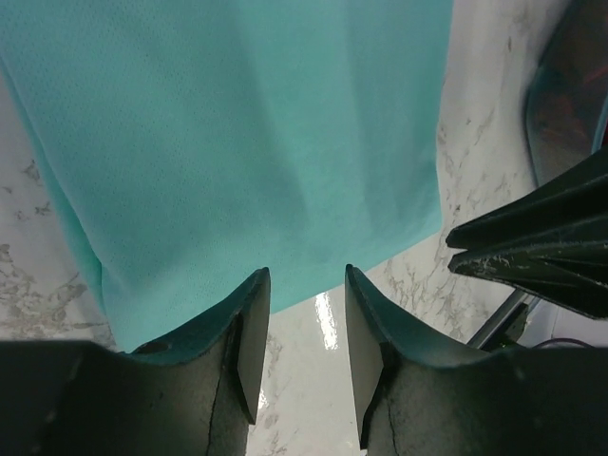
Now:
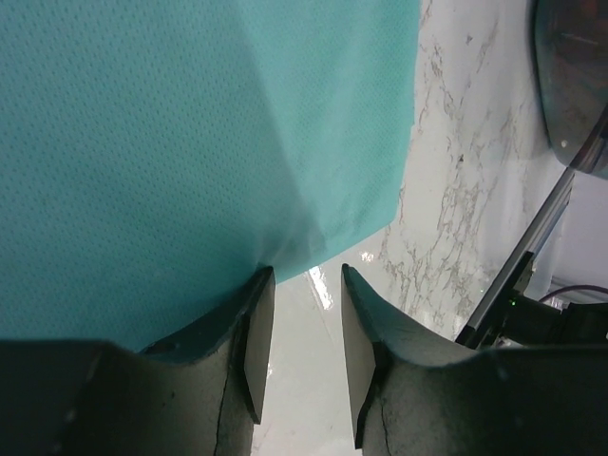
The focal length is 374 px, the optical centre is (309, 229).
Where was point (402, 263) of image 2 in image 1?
[402, 281]
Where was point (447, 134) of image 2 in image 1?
[447, 187]
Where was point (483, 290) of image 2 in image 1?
[475, 327]
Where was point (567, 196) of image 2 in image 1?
hidden
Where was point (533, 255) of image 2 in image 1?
[527, 307]
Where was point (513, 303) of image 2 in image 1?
[503, 346]
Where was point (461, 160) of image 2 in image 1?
[458, 209]
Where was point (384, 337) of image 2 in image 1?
on the gripper
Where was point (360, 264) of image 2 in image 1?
[366, 271]
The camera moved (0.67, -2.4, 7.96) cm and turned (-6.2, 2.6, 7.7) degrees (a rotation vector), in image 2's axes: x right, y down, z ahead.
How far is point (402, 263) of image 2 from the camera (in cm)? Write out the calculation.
Match in image 1: (402, 281)
Lens distortion: small
Corrected for the turn = (402, 281) rotated by (6.2, -2.6, -7.7) degrees = (387, 228)
Parallax in y = 228 - 263 = -35 px
Pixels from centre = 228 - 229 = -1 px
Depth = (focal length * move down - pixels from centre * move ahead) / parallax = (374 * (-2.4) - (-1) * 7.96) / (-35) = (-897.6 - (-7.96)) / (-35) = -889.64 / (-35) = 25.4 cm
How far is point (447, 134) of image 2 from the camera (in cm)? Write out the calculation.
Match in image 1: (447, 187)
Lens distortion: small
Corrected for the turn = (447, 187) rotated by (6.2, -2.6, -7.7) degrees = (421, 129)
Parallax in x = 421 - 447 = -26 px
Pixels from centre = 421 - 309 = 112 px
Depth = (focal length * move right - pixels from centre * move ahead) / parallax = (374 * 0.67 - 112 * 7.96) / (-26) = (250.58 - 891.52) / (-26) = -640.94 / (-26) = 24.7 cm
